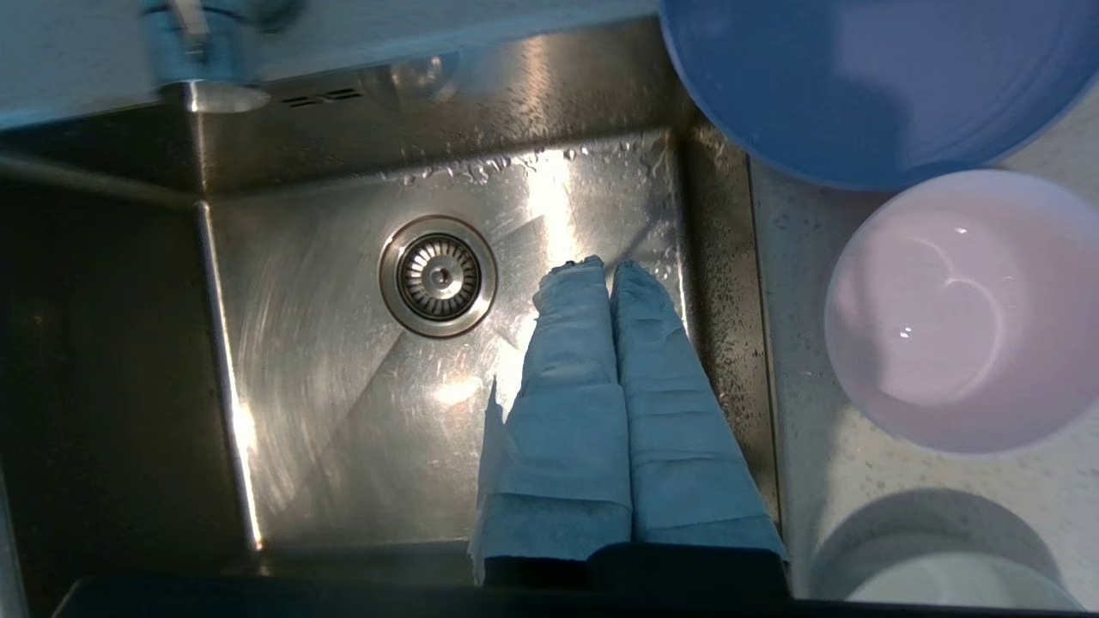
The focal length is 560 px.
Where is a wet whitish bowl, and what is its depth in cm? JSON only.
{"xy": [963, 303], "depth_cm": 27.0}
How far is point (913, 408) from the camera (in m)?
0.26
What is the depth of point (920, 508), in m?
0.28
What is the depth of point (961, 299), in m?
0.27
